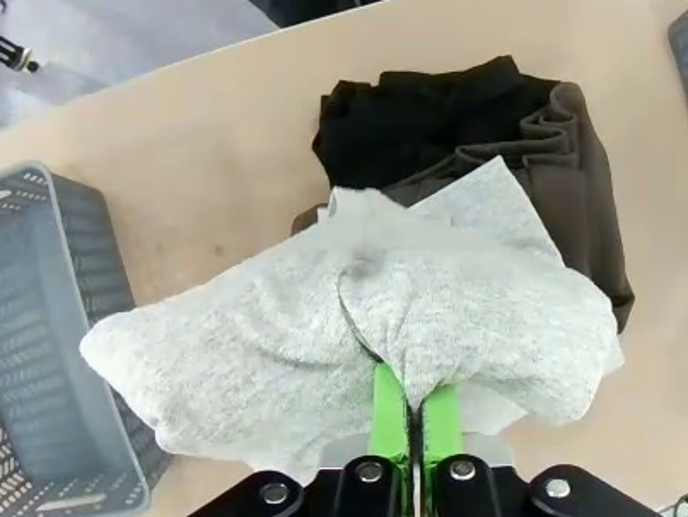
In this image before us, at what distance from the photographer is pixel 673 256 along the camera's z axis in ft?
1.866

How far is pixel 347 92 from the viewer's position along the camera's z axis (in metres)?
0.510

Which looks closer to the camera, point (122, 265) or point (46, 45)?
point (122, 265)

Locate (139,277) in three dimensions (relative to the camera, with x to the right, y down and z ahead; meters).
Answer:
(-0.203, 0.021, 0.590)

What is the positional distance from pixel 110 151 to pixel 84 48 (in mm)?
1065

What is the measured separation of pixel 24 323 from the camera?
593 millimetres

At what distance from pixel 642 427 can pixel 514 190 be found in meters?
0.356

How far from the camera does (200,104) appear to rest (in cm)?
58.1

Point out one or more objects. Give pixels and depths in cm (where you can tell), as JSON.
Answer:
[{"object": "light grey garment", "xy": [367, 338]}, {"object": "dark brown garment", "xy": [564, 176], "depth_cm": 38.9}, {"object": "grey mesh basket", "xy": [2, 321]}]

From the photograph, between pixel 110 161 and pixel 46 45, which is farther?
pixel 46 45

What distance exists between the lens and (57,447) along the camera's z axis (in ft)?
1.962

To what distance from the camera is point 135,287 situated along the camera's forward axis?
1.938 ft

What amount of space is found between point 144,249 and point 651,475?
22.64 inches

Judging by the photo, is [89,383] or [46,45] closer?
[89,383]

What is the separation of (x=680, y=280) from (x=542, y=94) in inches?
9.83

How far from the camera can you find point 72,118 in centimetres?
58.7

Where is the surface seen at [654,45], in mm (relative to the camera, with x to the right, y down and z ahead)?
(322, -220, 560)

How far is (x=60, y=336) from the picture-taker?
59.2 cm
